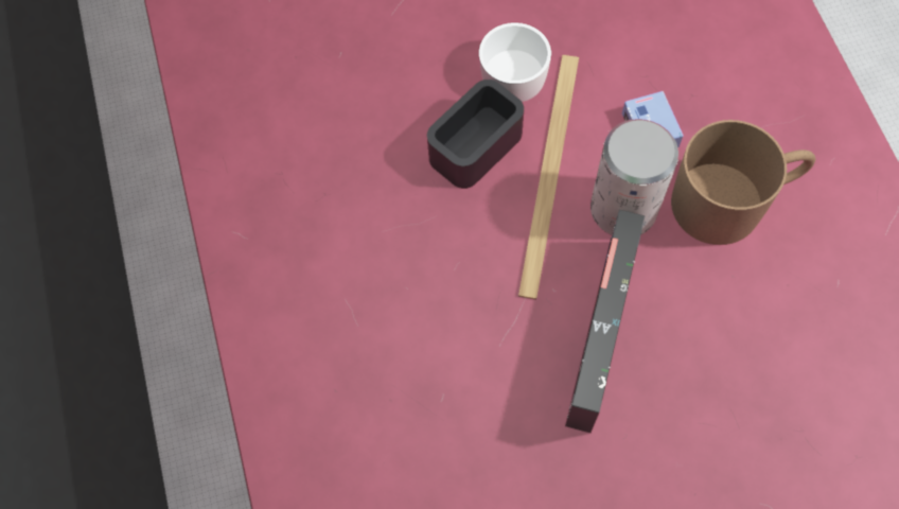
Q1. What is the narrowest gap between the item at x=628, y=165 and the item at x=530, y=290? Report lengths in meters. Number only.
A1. 0.036

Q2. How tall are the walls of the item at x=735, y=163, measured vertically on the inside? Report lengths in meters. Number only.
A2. 0.078

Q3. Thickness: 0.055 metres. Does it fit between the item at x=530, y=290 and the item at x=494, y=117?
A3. no

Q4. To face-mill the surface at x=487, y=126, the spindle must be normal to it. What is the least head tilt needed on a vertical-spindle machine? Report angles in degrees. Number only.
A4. 0

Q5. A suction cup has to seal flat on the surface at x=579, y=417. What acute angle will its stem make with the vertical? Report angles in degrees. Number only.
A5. 90

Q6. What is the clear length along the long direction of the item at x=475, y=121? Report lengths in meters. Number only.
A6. 0.081

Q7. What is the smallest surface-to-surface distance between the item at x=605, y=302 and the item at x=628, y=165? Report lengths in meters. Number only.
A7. 0.005

